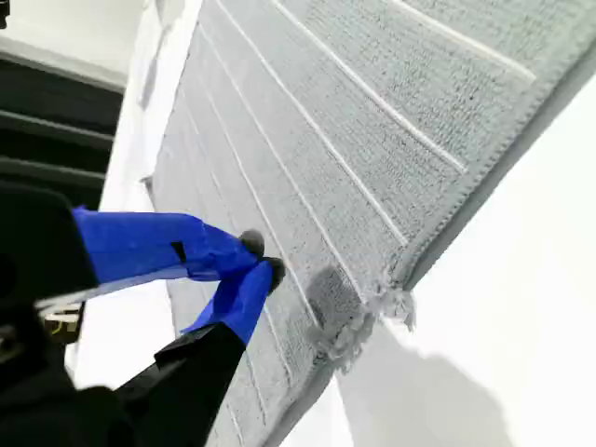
Ranking the towel at 355,141 and the point at 126,144 by depth, the farther comes out as the point at 126,144.
The camera is separated from the point at 440,348 by 0.11 meters.
In this image, the point at 221,171 is behind the point at 334,86 by roughly 0.09 meters.
The point at 426,195 is at a depth of 0.12 meters.
The camera is separated from the point at 41,53 by 1.94 meters.
From the viewpoint of this photo, the point at 478,63 is 0.11 meters away.
Between the towel at 355,141 and the point at 334,86, the distance is 0.03 meters.
